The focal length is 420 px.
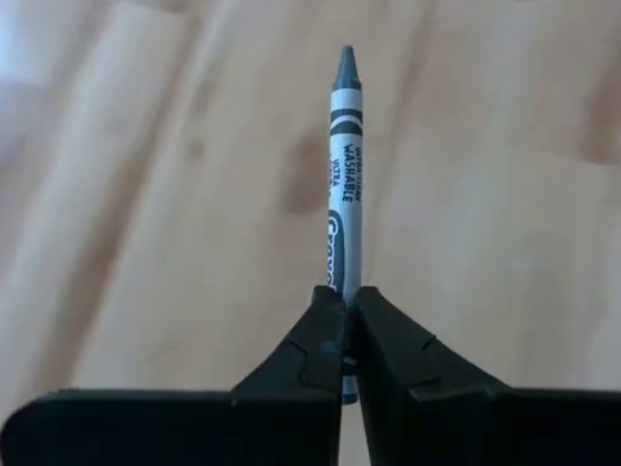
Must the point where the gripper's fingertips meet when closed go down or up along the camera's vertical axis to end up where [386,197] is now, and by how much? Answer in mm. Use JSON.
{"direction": "up", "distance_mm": 34}

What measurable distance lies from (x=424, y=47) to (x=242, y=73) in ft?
0.254

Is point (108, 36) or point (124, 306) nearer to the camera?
point (124, 306)

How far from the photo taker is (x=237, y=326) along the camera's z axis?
0.520 ft

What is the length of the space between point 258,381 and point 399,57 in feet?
0.511

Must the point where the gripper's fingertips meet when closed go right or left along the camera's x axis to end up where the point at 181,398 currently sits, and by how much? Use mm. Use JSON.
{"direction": "left", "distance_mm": 20}

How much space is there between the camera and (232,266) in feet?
0.535

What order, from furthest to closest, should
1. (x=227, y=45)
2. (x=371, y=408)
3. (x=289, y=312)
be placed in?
(x=227, y=45) → (x=289, y=312) → (x=371, y=408)

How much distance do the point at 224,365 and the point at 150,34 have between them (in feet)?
0.475

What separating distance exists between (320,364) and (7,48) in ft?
0.689

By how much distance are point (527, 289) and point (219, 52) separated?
0.516 ft

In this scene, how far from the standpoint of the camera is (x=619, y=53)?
0.171m

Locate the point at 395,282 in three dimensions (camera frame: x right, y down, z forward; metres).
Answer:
(0.032, 0.019, 0.159)

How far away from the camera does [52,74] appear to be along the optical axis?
182mm

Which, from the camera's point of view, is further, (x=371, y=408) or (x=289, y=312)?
(x=289, y=312)

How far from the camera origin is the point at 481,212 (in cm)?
16.2

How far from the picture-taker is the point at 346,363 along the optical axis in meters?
0.090

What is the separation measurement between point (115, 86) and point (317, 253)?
113 mm

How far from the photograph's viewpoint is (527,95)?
0.557ft

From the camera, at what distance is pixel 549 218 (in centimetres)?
16.0

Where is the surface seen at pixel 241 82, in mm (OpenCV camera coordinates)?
(-29, -64, 177)

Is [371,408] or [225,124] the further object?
[225,124]

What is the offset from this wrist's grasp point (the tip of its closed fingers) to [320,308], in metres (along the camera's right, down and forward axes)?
(-0.008, -0.004, -0.019)

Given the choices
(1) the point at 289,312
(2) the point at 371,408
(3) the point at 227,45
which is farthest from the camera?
(3) the point at 227,45

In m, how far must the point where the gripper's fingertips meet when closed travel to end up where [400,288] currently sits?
0.054

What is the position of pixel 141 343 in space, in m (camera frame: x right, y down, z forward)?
(-0.065, 0.042, 0.159)

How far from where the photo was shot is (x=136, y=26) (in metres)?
0.185
